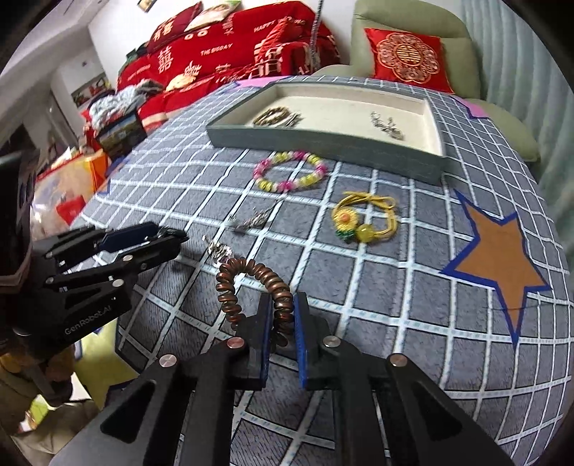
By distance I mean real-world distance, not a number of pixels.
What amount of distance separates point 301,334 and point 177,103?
5.147 feet

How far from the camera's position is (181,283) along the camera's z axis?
16.6 cm

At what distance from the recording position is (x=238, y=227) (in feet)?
0.612

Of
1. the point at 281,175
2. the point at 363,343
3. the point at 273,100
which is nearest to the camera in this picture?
the point at 363,343

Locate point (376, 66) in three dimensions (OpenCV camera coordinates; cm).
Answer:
(45.1, -85.1, 71.5)

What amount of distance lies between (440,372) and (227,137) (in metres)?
0.322

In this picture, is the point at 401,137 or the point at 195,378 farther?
the point at 401,137

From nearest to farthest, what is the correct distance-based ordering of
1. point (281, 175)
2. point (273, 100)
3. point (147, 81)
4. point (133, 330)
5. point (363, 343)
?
point (363, 343), point (133, 330), point (281, 175), point (273, 100), point (147, 81)

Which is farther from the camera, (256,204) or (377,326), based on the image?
(256,204)

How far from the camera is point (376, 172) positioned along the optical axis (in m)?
0.200

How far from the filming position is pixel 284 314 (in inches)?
4.33

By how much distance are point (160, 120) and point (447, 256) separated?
1.717 meters

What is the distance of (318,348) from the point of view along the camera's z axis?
73mm

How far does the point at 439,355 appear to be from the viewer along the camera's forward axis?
0.101 metres

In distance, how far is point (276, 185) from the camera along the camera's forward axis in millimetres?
200

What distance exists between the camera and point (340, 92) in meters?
0.313

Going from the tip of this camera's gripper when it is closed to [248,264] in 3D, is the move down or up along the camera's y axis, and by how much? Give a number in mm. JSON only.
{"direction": "up", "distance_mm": 24}

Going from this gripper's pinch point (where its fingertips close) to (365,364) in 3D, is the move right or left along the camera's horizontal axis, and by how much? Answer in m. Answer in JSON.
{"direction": "right", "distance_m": 0.026}

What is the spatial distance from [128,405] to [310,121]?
1.098 feet

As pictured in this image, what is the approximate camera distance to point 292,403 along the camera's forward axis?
105mm

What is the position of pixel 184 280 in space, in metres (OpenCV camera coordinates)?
(-0.078, 0.028, 0.167)

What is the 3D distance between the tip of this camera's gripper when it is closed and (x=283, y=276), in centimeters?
3.0

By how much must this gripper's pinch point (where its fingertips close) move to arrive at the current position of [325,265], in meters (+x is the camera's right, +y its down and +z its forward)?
(0.031, -0.022, 0.025)

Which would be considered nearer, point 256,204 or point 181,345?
point 181,345

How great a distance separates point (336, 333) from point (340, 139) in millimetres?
173

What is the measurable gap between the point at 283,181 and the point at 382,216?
94 millimetres

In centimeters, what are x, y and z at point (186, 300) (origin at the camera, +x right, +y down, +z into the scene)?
(-7.3, 4.3, 15.6)
